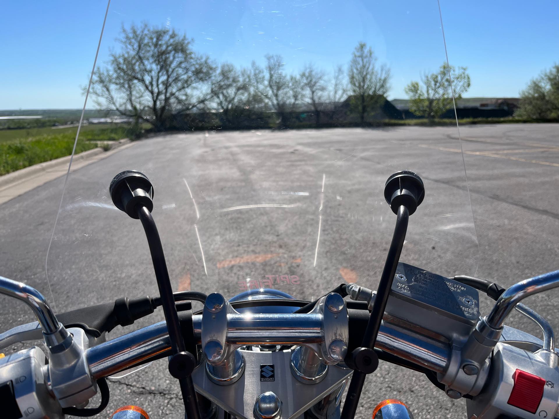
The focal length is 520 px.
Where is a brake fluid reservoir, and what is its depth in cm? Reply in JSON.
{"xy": [431, 304], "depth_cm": 48.5}
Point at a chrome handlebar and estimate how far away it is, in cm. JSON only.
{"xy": [256, 335], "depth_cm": 44.8}
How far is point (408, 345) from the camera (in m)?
0.482
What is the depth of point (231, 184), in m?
0.697
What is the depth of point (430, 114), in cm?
66.5
